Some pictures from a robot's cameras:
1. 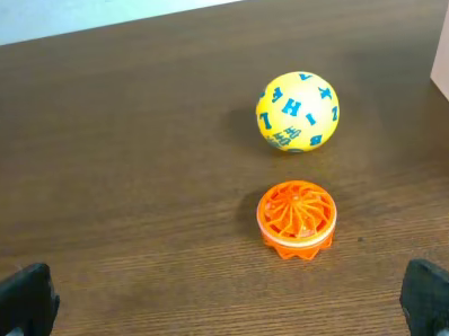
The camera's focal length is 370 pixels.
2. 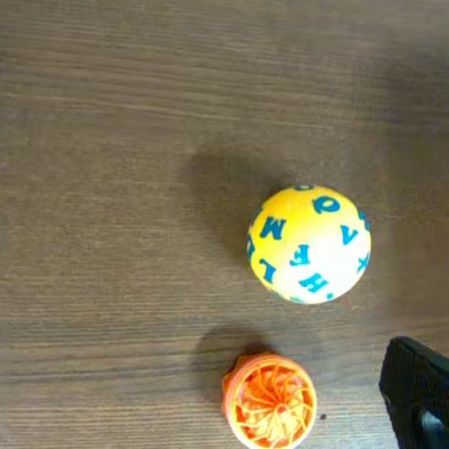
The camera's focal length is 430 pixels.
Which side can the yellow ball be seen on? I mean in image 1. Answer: right
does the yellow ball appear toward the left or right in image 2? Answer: right
